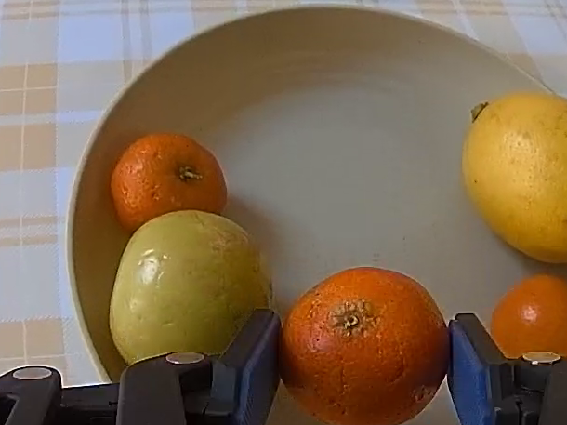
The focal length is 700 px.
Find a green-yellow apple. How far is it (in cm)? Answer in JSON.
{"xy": [186, 285], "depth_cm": 15.9}
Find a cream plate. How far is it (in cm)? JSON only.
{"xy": [335, 90], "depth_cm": 26.5}
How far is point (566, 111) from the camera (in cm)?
22.4
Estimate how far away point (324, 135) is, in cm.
25.4
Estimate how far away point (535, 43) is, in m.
0.329
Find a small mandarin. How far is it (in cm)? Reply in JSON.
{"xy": [168, 179], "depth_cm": 19.3}
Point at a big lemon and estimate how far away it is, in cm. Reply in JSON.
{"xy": [548, 174], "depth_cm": 21.3}
